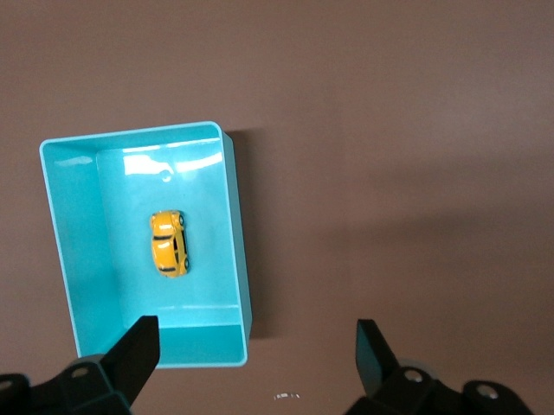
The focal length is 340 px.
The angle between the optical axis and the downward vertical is 9 degrees.
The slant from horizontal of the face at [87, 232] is 85 degrees.
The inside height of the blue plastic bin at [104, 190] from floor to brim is 9.4cm.
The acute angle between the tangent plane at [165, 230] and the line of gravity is 69 degrees.
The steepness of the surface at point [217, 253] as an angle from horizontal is 1 degree.
